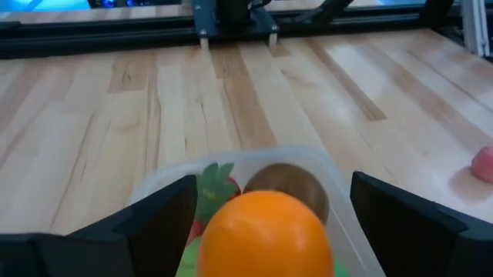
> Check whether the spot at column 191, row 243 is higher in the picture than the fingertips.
No.
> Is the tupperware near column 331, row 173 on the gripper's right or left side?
right
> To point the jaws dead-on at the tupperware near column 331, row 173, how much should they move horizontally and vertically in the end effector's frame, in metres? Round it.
Move the gripper 0.06 metres right and 0.05 metres down.
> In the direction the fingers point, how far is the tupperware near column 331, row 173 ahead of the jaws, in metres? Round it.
Estimated 0.10 metres.
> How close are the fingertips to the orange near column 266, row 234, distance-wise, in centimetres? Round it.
Something like 3 centimetres.
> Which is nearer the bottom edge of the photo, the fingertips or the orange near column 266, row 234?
The orange near column 266, row 234 is nearer the bottom of the photo than the fingertips.
